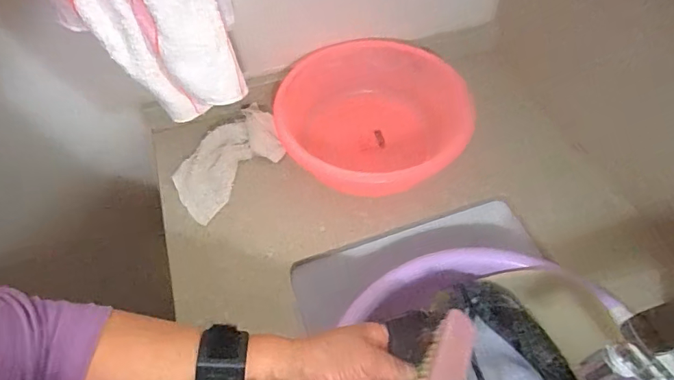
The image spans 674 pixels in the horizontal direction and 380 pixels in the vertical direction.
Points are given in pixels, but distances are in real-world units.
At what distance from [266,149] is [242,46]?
0.148 m

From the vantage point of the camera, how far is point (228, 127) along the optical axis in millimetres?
626

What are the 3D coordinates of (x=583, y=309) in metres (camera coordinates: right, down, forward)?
(0.261, 0.127, 0.478)

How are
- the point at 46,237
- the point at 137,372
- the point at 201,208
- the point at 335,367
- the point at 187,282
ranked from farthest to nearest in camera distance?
the point at 46,237
the point at 201,208
the point at 187,282
the point at 335,367
the point at 137,372

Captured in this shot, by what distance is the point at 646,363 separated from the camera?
12.34 inches

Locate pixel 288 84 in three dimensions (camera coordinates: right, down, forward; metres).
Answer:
(-0.063, -0.138, 0.590)

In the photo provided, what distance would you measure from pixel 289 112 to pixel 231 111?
138 millimetres

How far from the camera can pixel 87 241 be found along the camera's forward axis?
0.752m

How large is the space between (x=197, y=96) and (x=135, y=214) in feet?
1.212

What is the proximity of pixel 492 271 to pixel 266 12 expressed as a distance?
437mm

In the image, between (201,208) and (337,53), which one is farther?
(337,53)

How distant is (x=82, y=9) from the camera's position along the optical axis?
38.7cm

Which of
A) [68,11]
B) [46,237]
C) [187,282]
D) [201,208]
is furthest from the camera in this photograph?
[46,237]

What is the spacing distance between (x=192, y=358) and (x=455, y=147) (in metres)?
0.355

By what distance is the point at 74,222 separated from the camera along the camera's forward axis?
736 mm

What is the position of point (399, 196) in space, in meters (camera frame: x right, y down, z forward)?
(0.080, 0.008, 0.574)

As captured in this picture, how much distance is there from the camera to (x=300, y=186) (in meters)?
0.590

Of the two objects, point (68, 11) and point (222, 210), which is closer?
point (68, 11)

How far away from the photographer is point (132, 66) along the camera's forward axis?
1.421 feet

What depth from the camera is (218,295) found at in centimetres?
51.7

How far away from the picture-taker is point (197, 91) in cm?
46.7

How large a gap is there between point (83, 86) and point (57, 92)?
38mm
